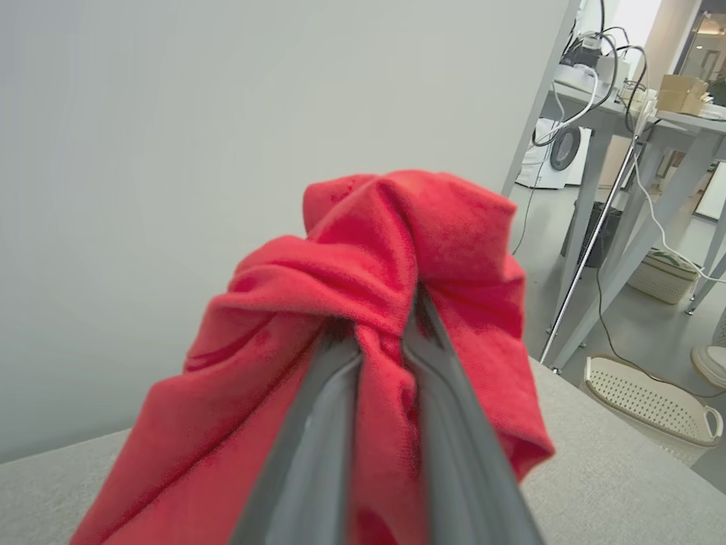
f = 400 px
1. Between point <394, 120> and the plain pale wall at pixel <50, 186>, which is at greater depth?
point <394, 120>
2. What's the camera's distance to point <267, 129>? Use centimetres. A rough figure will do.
43 centimetres
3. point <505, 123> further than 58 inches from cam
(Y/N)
N
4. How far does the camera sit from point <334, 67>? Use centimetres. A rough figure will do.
44 centimetres
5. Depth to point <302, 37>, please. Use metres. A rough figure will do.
0.40 metres
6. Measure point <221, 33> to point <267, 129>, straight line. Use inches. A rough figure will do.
4 inches
